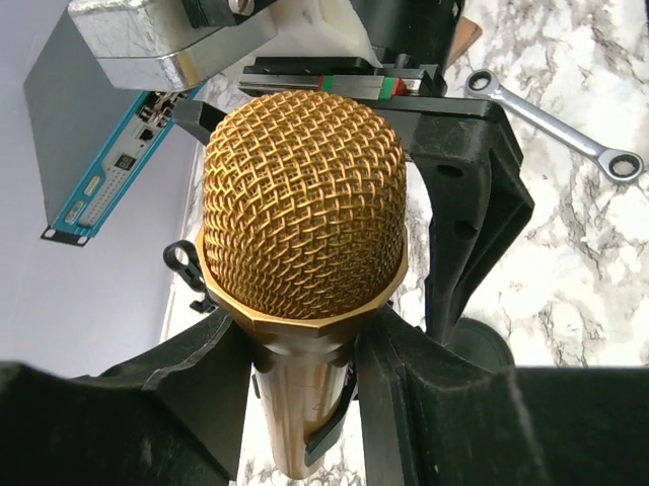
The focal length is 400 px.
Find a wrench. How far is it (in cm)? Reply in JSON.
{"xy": [621, 166], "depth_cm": 41.4}
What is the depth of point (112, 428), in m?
0.048
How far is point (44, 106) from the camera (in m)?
0.471
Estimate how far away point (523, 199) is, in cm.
16.7
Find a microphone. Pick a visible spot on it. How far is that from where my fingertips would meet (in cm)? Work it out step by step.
Where the fingertips would meet: pixel (310, 297), depth ≈ 14.9 cm
Microphone: pixel (300, 240), depth ≈ 7.8 cm
Forward = object depth − fingertip depth = 7.8 − 14.9 = -7.1 cm
Right of the fingertips ≈ 0.1 cm
Down from the fingertips ≈ -2.0 cm
Straight-line distance = √(forward² + right² + down²) = √((-7.1)² + 0.1² + (-2.0)²) = 7.4 cm
